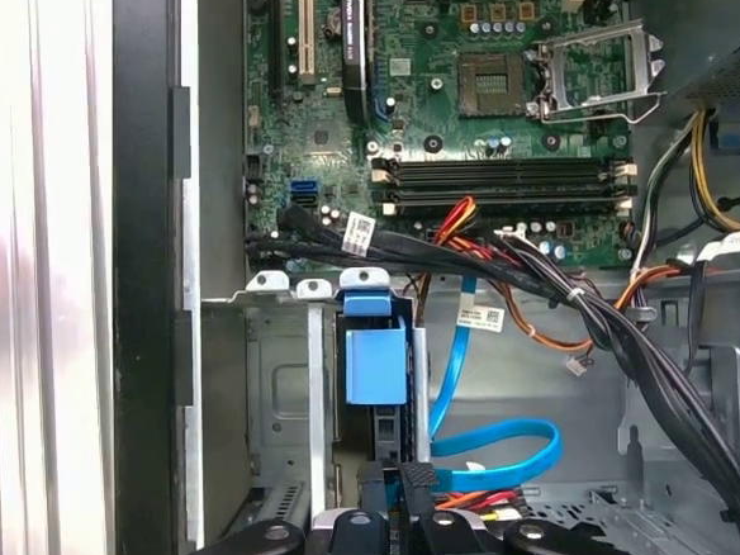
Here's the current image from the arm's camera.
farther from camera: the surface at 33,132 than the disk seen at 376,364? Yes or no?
Yes.
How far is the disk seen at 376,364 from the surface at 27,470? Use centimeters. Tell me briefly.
The estimated distance from the surface at 27,470 to the disk seen at 376,364 is 30 centimeters.
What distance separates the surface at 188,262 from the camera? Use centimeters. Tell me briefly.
The distance from the camera to the surface at 188,262 is 17 centimeters.
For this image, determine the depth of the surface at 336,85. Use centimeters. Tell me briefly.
The surface at 336,85 has a depth from the camera of 33 centimeters.
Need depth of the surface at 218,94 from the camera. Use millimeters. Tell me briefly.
The depth of the surface at 218,94 is 266 millimeters.
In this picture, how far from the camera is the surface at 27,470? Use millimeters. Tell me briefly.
From the viewpoint of this photo, the surface at 27,470 is 330 millimeters away.
